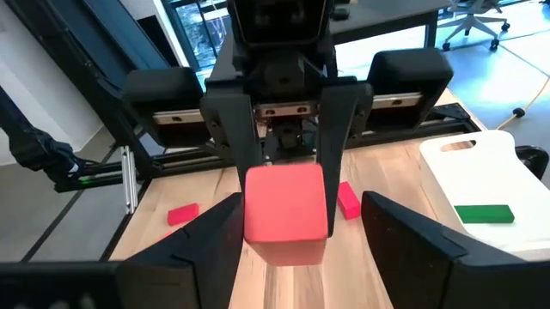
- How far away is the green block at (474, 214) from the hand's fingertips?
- It's 43.4 cm.
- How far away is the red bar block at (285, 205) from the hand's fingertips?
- It's 1.1 cm.
